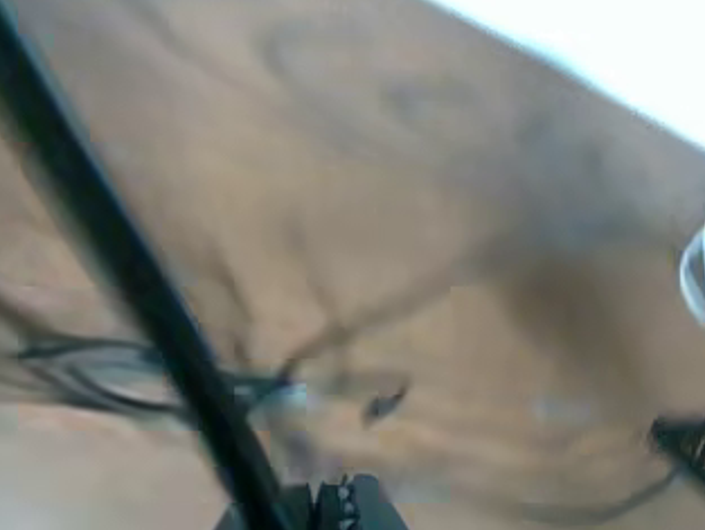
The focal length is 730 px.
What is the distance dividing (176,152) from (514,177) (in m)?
0.292

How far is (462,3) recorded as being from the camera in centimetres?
58.2

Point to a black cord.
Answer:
(48, 147)

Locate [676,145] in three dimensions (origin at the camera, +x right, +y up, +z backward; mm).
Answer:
(329, 122, -763)

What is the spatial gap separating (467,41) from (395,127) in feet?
0.392

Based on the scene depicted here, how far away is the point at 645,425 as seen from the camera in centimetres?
64.6

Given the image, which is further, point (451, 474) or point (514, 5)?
point (514, 5)

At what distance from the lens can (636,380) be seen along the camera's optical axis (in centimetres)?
64.8

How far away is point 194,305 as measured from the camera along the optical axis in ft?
1.322

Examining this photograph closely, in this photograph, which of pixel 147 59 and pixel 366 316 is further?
pixel 366 316

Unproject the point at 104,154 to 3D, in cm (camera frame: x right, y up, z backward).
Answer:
(-13.3, 5.9, -38.4)

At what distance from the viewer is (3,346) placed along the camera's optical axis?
0.337 meters

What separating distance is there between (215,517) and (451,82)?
359 millimetres

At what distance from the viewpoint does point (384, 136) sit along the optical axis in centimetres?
51.2

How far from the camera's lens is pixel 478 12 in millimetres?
594

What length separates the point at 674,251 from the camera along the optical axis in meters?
0.725

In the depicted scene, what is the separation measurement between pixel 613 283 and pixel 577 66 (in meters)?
0.196

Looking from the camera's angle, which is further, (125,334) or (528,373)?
(528,373)
